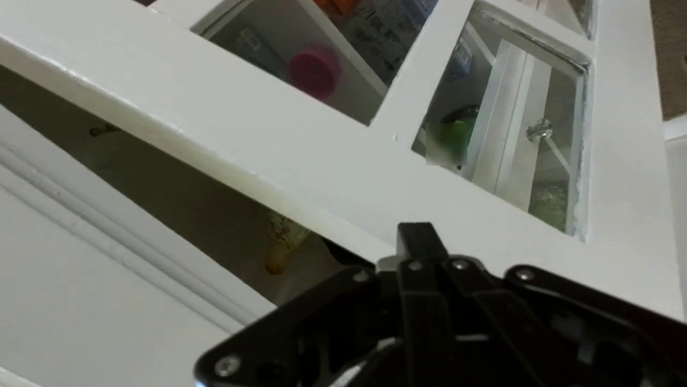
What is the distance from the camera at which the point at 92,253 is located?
208 millimetres

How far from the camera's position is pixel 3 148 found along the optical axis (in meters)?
0.21

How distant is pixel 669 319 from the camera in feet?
0.33

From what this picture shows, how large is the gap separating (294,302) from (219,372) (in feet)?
0.09

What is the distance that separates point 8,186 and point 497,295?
22.8cm

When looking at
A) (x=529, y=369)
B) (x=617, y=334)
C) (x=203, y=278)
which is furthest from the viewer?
(x=203, y=278)

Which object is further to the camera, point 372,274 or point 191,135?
point 191,135

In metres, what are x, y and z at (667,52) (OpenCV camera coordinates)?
(0.792, -0.353, 0.970)

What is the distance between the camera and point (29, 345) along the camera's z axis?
18.3 centimetres

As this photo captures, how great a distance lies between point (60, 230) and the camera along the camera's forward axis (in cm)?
20.2

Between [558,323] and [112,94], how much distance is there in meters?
0.19

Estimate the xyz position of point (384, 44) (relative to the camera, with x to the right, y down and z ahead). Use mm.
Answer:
(67, -266, 689)

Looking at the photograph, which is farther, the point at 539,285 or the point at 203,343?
the point at 203,343

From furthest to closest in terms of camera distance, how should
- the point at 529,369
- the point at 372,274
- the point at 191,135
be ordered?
the point at 191,135 → the point at 372,274 → the point at 529,369

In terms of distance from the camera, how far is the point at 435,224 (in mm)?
191

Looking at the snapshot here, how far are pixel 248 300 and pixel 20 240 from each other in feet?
0.44

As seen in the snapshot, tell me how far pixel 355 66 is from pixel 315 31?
6.1 centimetres

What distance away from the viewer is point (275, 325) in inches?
3.84

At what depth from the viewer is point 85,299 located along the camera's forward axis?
0.20 meters

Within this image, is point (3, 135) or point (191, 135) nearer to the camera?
point (191, 135)

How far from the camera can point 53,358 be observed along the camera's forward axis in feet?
0.61

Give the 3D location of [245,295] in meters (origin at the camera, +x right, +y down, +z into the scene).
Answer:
(-0.072, 0.070, 0.278)

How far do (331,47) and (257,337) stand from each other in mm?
424
